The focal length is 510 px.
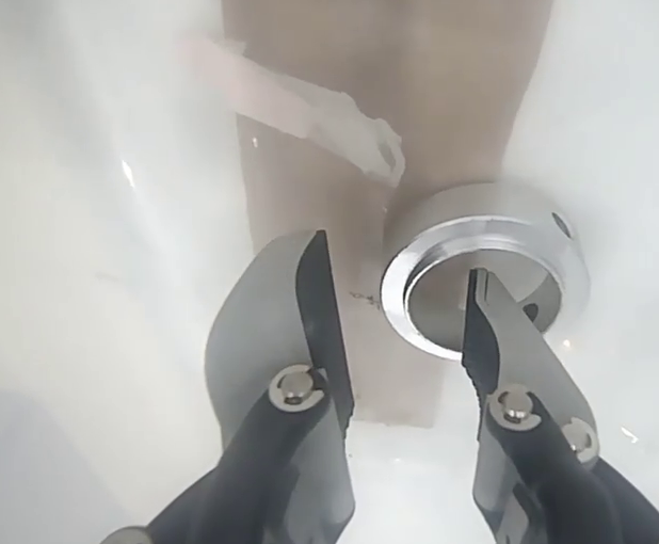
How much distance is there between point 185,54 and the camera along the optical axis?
4.52 inches

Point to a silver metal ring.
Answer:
(488, 209)

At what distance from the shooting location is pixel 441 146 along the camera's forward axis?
0.379ft

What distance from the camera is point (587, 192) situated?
0.115m

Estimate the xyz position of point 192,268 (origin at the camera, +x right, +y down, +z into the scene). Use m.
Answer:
(-0.040, -0.001, 0.158)

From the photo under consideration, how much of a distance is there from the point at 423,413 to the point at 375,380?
0.083 feet

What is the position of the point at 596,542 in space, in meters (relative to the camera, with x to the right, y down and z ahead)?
(0.036, 0.037, 0.063)

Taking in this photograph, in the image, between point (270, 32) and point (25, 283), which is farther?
point (25, 283)

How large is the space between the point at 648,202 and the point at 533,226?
0.030 metres

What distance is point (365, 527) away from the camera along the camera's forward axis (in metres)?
0.263

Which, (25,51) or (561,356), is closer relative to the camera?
(25,51)

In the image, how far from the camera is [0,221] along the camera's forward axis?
15.9 centimetres

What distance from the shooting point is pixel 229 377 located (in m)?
0.101

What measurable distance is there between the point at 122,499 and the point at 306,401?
0.247 meters

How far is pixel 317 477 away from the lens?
0.087 m

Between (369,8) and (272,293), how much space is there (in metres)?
0.060

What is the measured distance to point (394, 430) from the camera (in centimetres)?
19.7

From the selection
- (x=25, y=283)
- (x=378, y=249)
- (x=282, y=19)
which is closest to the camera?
(x=282, y=19)
